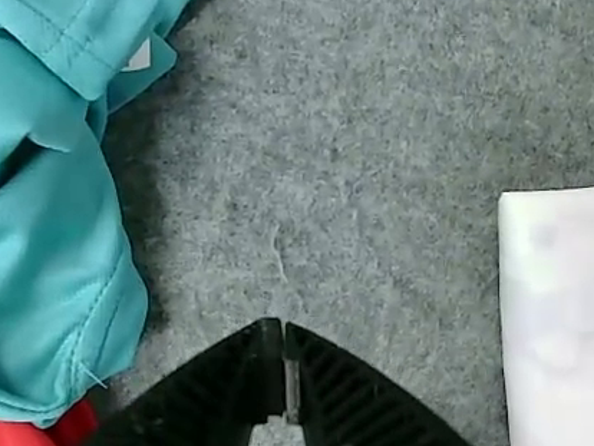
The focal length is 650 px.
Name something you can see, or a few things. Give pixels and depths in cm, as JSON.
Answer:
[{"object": "table", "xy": [441, 68], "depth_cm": 25.1}]

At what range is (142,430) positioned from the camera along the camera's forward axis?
3.85 inches

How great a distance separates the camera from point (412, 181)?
0.831 feet

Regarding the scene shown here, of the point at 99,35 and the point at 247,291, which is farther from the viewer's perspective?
the point at 247,291

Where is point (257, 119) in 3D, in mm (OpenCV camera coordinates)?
(-15, -39, 248)

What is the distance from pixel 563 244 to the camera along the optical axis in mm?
257

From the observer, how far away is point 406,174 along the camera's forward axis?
0.830 feet

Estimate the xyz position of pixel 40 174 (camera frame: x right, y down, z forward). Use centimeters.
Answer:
(-7.6, -1.4, 19.6)

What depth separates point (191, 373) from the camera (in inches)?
4.46

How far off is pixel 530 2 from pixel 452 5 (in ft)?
0.099

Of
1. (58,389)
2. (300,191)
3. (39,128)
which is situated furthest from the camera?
(300,191)

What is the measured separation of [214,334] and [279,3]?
0.128m

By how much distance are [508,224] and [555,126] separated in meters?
0.042

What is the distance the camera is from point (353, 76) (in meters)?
0.249

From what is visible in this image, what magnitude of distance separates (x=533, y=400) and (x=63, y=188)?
0.195 m

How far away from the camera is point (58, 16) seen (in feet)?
0.594

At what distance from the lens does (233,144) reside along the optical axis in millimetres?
248

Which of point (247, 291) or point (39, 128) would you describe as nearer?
point (39, 128)
